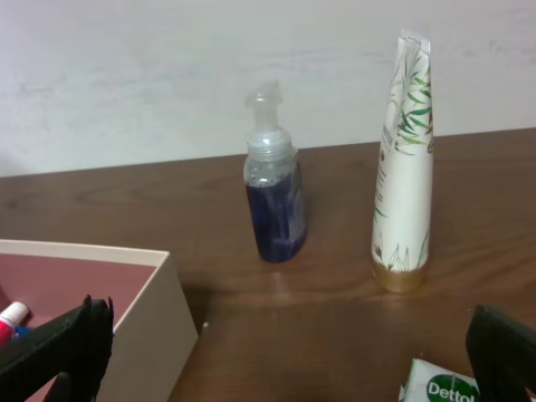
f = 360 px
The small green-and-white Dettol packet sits 16.9 cm from the gripper's fingertips.
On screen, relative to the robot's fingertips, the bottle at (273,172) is higher.
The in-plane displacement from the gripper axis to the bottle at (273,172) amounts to 1.5 cm left and 4.2 cm down.
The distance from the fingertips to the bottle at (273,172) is 23.9 cm.
